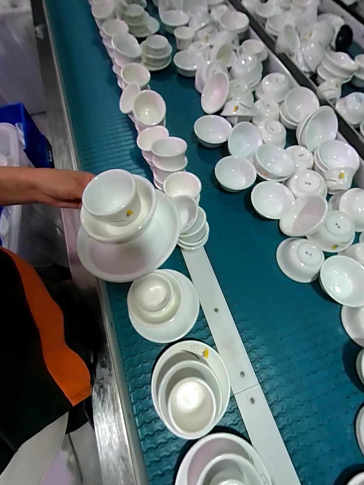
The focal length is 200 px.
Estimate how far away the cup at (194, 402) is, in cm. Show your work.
Endpoints: (191, 377), (191, 434)
Actual span ≈ 10.0 cm
Span in pixels = 434 − 377 = 57 px
Distance = focal length × actual span / span in pixels = 200 × 10.0 / 57 = 35.1 cm
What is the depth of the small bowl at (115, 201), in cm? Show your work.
Endpoints: (82, 200), (140, 200)
Actual span ≈ 8.3 cm
Span in pixels = 140 − 82 = 58 px
Distance = focal length × actual span / span in pixels = 200 × 8.3 / 58 = 28.6 cm
